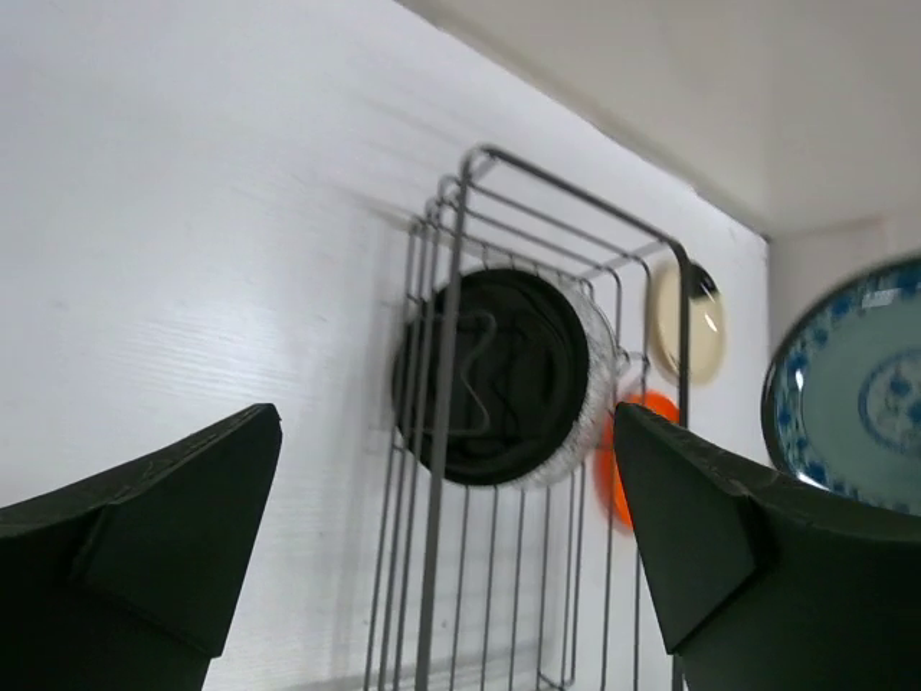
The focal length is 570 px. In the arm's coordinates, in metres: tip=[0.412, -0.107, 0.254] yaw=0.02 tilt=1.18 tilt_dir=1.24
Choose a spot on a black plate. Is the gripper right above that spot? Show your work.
Black plate: at (523, 344)
Where the gripper would land: (195, 432)
Error right in the image ≈ 0.171 m
Error up in the image ≈ 0.058 m
Image right, in the arm's axes = (cos(yaw), sin(yaw)) = (cos(0.02), sin(0.02)) = (1.000, 0.020)
Image up, in the arm's axes = (-sin(yaw), cos(yaw)) = (-0.020, 1.000)
Move = error right · image right + error up · image up = 0.171 · (1.000, 0.020) + 0.058 · (-0.020, 1.000) = (0.170, 0.061) m
Goal = tip + move = (0.412, -0.107) + (0.170, 0.061) = (0.582, -0.046) m
Length of the move = √(0.170² + 0.061²) = 0.181 m
Lined up (within 0.02 m)? 0.181 ≥ 0.02, so no
